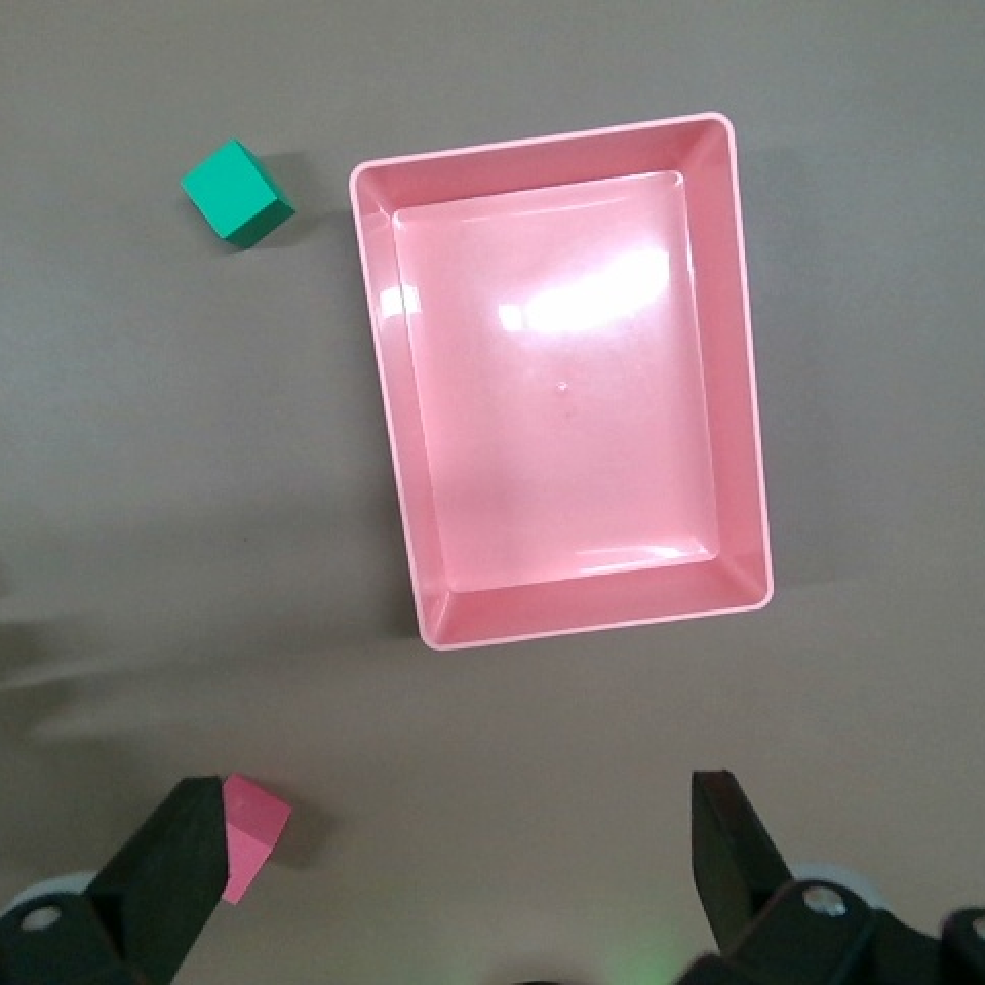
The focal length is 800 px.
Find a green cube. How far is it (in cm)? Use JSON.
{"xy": [230, 185], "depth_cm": 53.8}
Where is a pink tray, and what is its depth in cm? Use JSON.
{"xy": [559, 292], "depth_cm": 59.4}
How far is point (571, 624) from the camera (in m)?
0.54
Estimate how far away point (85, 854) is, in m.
0.68
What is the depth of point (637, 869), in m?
0.68
